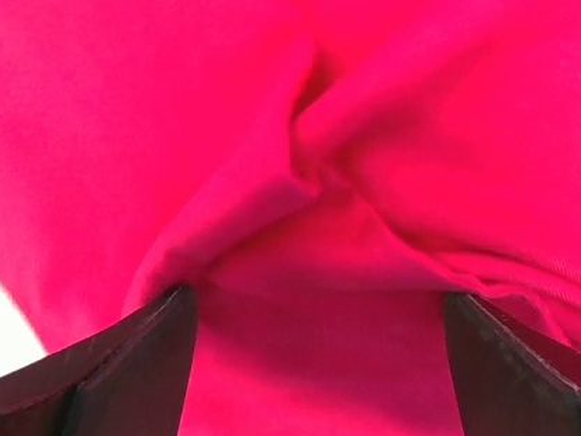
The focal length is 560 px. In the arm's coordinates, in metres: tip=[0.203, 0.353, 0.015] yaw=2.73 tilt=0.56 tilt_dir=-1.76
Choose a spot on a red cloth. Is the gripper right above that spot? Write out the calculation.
Red cloth: at (329, 106)
Spot straight below the gripper: (318, 300)
Gap right in the image: about 0.003 m
Gap up in the image: about 0.053 m
Image right, in the arm's axes = (cos(yaw), sin(yaw)) = (cos(2.73), sin(2.73)) = (-0.916, 0.400)
Image up, in the arm's axes = (-sin(yaw), cos(yaw)) = (-0.400, -0.916)
Move = gap right * image right + gap up * image up = 0.003 * (-0.916, 0.400) + 0.053 * (-0.400, -0.916) = (-0.024, -0.047) m
Goal = tip + move = (0.203, 0.353) + (-0.024, -0.047) = (0.179, 0.306) m
Distance to move = sqrt((-0.024)^2 + (-0.047)^2) = 0.053 m
Lined up (within 0.02 m)? 0.053 >= 0.02, so no
